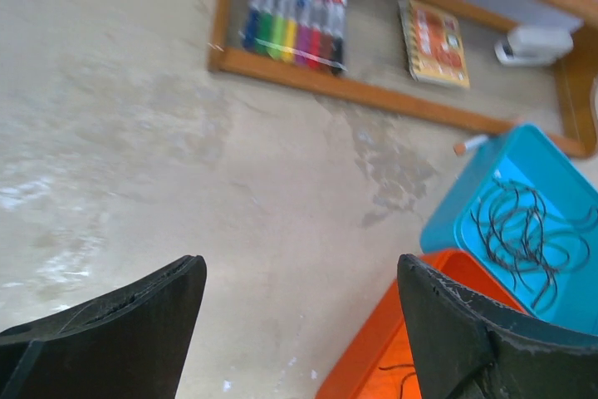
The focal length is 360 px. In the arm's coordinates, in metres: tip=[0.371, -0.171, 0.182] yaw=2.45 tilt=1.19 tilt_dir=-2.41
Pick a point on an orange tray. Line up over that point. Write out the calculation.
Orange tray: at (365, 376)
Spot straight below the gripper: (240, 295)
Error right in the image ~ 0.088 m
Error up in the image ~ -0.059 m
Image right, in the arm's axes = (cos(yaw), sin(yaw)) = (cos(2.45), sin(2.45)) = (-0.770, 0.638)
Image up, in the arm's axes = (-sin(yaw), cos(yaw)) = (-0.638, -0.770)
Move = error right * image right + error up * image up = 0.088 * (-0.770, 0.638) + (-0.059) * (-0.638, -0.770) = (-0.030, 0.102) m
Goal = tip + move = (0.371, -0.171) + (-0.030, 0.102) = (0.341, -0.069) m
Distance to move = sqrt((-0.030)**2 + 0.102**2) = 0.106 m
Lined up already (within 0.02 m)? 0.106 >= 0.02, so no
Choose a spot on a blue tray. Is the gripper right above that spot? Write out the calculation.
Blue tray: at (519, 157)
Spot straight below the gripper: (240, 295)
Error right in the image ~ 0.320 m
Error up in the image ~ 0.169 m
Image right, in the arm's axes = (cos(yaw), sin(yaw)) = (cos(2.45), sin(2.45)) = (-0.770, 0.638)
Image up, in the arm's axes = (-sin(yaw), cos(yaw)) = (-0.638, -0.770)
Move = error right * image right + error up * image up = 0.320 * (-0.770, 0.638) + 0.169 * (-0.638, -0.770) = (-0.354, 0.074) m
Goal = tip + move = (0.371, -0.171) + (-0.354, 0.074) = (0.017, -0.097) m
Distance to move = sqrt((-0.354)**2 + 0.074**2) = 0.362 m
Lined up (within 0.02 m)? 0.362 >= 0.02, so no
